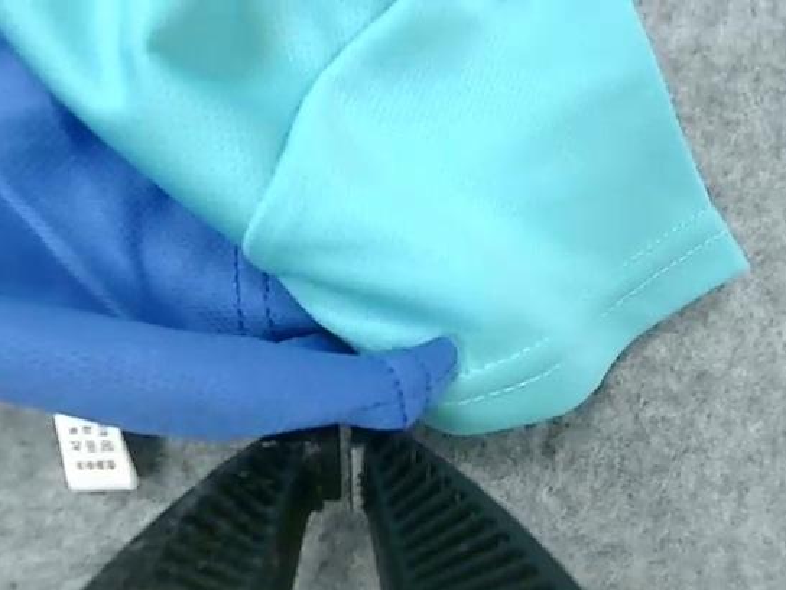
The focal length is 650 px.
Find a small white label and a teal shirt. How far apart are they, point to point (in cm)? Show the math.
Small white label: at (94, 451), depth ≈ 12.6 cm
Teal shirt: at (467, 172), depth ≈ 13.0 cm
Difference across the image ≈ 9.0 cm
Depth difference = 13.0 - 12.6 = 0.4 cm
Straight-line distance = sqrt(difference across the image^2 + depth difference^2) = sqrt(9.0^2 + 0.4^2) = 9.0 cm
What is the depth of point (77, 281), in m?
0.121
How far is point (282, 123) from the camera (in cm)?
11.2
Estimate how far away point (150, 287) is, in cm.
12.3
